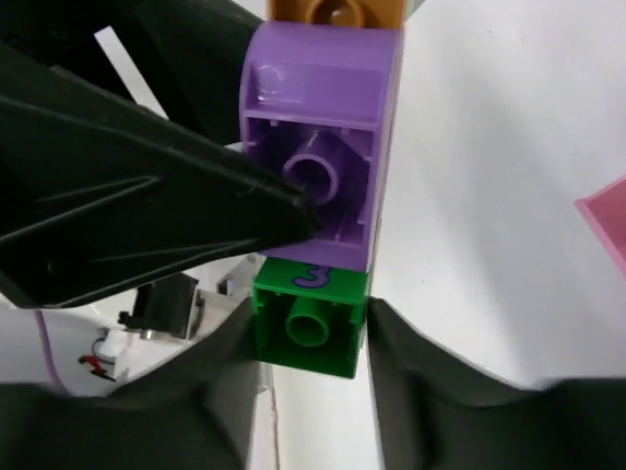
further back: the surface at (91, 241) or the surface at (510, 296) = the surface at (510, 296)
